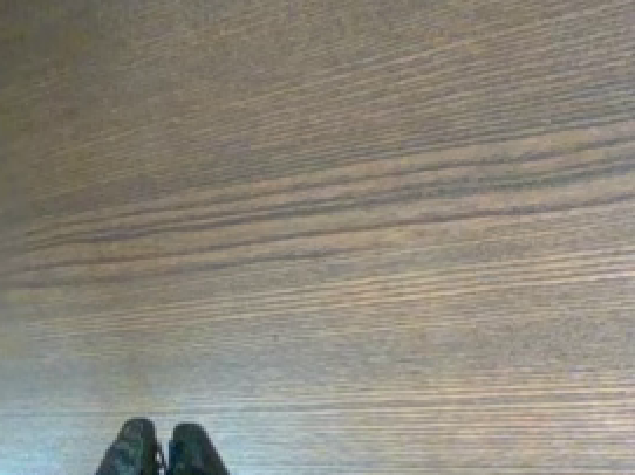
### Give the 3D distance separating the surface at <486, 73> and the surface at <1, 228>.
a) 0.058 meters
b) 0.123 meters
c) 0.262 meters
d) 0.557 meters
c

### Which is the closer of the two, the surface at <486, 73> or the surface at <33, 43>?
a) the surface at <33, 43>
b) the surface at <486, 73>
b

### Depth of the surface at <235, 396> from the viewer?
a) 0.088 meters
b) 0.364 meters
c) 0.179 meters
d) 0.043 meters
b

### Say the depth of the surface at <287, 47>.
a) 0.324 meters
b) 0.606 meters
a

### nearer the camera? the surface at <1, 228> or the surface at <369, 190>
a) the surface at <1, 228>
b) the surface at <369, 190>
b

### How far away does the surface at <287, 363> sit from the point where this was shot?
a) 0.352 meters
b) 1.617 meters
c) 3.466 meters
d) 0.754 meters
a

